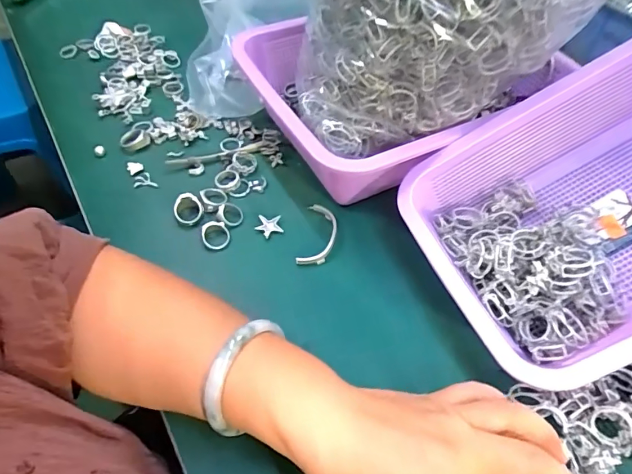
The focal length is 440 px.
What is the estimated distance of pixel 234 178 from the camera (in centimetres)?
41.4

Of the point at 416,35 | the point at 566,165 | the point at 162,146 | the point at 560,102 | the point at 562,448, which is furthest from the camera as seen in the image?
the point at 162,146

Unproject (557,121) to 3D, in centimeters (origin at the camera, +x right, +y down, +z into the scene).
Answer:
(19.7, -9.5, 36.1)

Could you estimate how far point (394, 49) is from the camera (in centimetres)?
30.7

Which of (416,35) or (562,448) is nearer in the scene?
(562,448)

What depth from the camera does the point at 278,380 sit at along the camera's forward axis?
0.796 ft

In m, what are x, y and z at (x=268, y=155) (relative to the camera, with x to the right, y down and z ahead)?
(-0.048, -0.081, 0.444)

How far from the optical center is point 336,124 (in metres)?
0.371

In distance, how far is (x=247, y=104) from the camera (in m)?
0.486

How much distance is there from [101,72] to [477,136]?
0.403 meters

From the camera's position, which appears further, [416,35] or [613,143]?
[613,143]

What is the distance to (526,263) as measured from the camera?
0.321 metres

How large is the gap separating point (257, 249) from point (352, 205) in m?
0.098

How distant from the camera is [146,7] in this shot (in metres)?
0.641

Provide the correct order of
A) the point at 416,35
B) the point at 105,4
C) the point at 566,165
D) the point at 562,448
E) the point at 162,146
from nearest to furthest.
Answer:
the point at 562,448
the point at 416,35
the point at 566,165
the point at 162,146
the point at 105,4

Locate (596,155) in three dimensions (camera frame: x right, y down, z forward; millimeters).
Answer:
(242, -71, 381)

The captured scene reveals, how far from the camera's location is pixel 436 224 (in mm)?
363

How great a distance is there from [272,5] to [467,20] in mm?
405

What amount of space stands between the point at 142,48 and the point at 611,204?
517mm

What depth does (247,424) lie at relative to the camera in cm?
24.1

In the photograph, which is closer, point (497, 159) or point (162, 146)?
point (497, 159)

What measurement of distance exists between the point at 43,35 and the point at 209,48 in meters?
0.251

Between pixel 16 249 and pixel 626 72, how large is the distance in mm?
440
